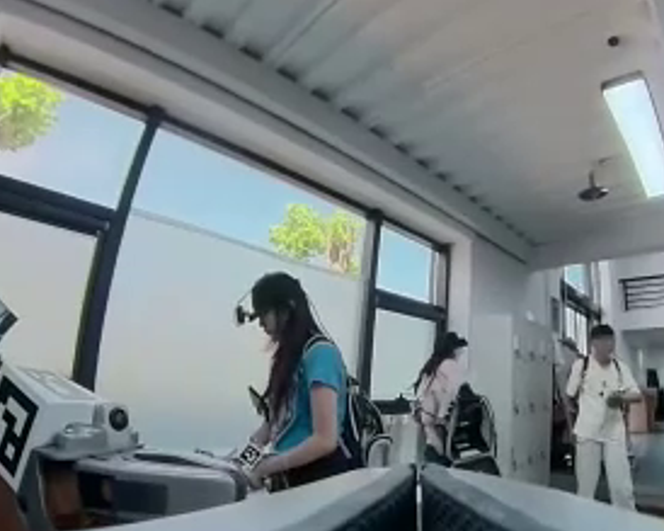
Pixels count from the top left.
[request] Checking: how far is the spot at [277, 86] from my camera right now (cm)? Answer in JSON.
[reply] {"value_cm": 201.3}
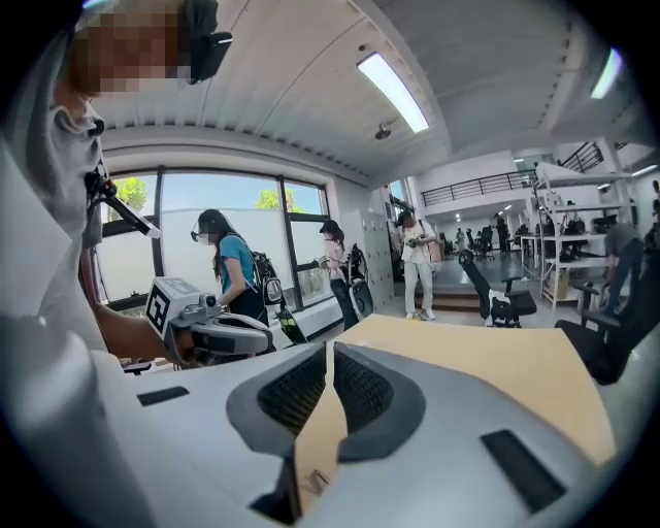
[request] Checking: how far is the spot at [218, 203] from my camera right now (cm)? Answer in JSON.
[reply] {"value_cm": 152.2}
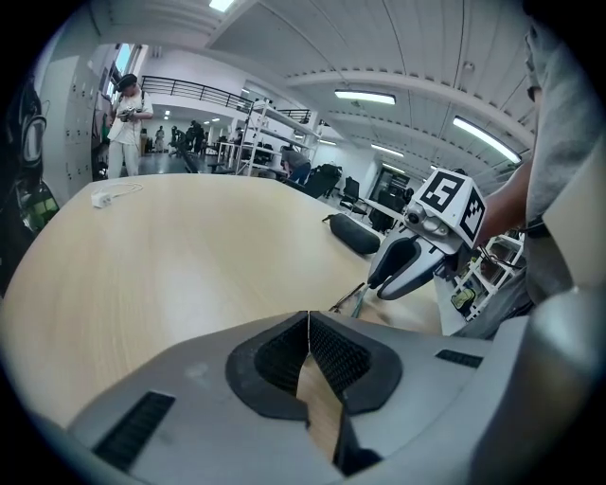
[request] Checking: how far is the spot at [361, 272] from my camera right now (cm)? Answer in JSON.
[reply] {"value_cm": 28.1}
